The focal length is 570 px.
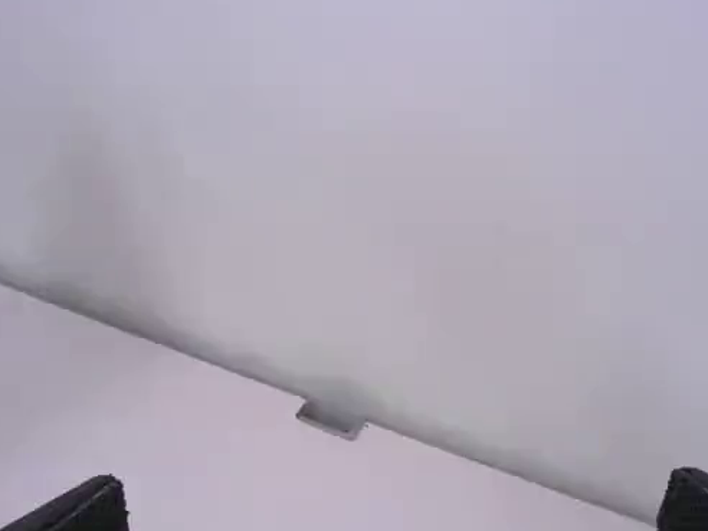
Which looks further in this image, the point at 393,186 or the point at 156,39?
the point at 156,39

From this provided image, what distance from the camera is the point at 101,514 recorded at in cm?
8.9

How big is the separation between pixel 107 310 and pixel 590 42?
0.588m

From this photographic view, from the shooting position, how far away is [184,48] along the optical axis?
500 millimetres

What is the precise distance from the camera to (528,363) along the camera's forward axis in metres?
0.486

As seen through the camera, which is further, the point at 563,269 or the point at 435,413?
the point at 435,413

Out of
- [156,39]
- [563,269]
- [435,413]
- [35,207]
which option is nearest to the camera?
[563,269]

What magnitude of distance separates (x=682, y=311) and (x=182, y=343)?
51.6 centimetres

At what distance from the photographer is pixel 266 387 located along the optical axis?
0.594 m

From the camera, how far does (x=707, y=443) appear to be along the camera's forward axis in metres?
0.446

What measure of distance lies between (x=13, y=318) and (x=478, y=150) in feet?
1.786

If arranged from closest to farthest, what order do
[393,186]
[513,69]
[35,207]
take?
[513,69] < [393,186] < [35,207]

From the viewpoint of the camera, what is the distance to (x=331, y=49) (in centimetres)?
44.6

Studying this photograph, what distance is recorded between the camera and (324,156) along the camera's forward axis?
0.487 m

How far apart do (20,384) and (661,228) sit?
0.587 metres

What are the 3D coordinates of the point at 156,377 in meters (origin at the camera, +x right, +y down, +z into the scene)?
(-0.203, 0.116, 0.591)

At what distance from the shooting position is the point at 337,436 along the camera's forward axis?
542 mm

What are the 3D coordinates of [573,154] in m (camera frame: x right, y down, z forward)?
(0.158, -0.080, 0.401)

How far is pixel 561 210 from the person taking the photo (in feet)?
1.381

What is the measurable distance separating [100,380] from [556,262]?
0.453 meters

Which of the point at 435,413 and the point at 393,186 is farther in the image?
the point at 435,413

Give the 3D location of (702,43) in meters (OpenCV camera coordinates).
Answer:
(0.218, -0.138, 0.343)

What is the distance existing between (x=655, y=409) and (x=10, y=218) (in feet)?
2.369
